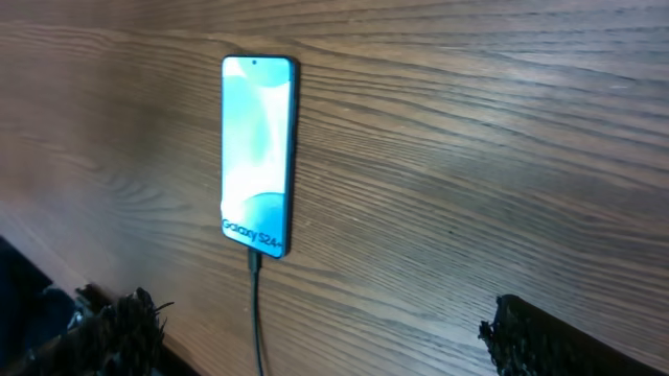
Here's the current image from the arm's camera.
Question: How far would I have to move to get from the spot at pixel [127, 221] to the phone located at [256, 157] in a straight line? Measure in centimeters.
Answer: Estimated: 25.2 centimeters.

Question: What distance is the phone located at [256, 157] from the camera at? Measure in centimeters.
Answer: That's 26.8 centimeters.

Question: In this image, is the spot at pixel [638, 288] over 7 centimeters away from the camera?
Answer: Yes

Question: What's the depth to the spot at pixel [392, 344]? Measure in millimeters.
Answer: It's about 242 millimeters away.

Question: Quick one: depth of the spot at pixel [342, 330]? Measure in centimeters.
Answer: Depth: 26.4 centimeters.

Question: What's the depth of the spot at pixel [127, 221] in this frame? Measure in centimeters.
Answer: Around 41.5 centimeters.

